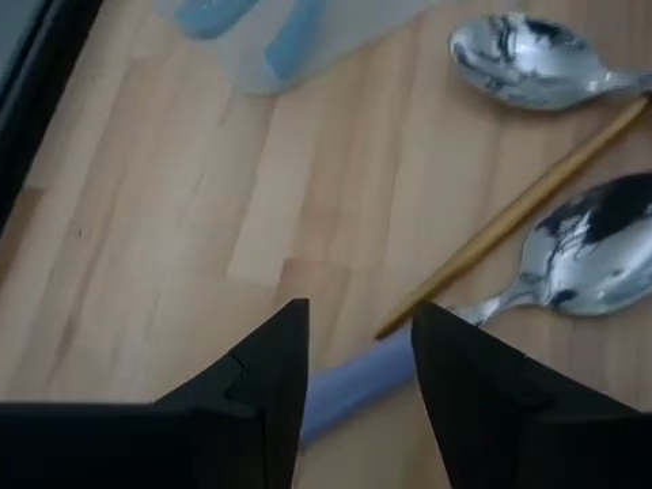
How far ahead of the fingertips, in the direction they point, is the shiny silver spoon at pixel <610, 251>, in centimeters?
2.0 centimeters
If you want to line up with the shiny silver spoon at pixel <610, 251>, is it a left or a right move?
Right
